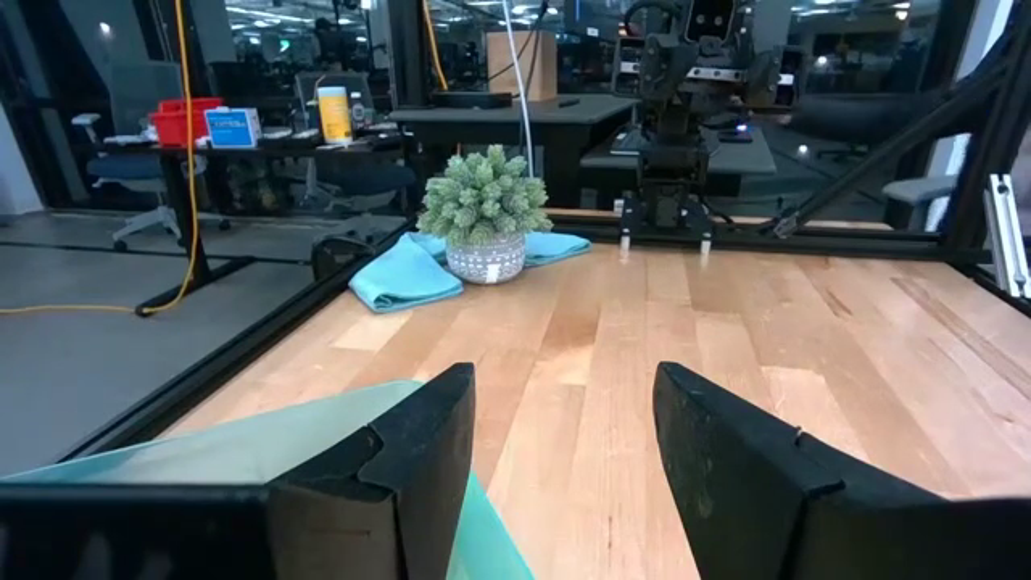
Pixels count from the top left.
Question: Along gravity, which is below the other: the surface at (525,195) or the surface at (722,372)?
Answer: The one that's lower is the surface at (722,372).

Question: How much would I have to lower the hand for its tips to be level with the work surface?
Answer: The tool tip's height over the work surface is 6.9 inches.

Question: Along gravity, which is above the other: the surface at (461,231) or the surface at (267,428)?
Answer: The one that's higher is the surface at (461,231).

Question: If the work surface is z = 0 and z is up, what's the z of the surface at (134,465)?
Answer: The surface at (134,465) is 1.8 inches above the work surface.

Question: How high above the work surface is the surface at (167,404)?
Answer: Relative to the work surface, the height of the surface at (167,404) is 0.6 inches.

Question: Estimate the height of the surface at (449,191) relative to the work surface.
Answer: Relative to the work surface, the height of the surface at (449,191) is 4.2 inches.

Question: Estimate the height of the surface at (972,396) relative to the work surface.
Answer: Relative to the work surface, the height of the surface at (972,396) is 0.0 inches.

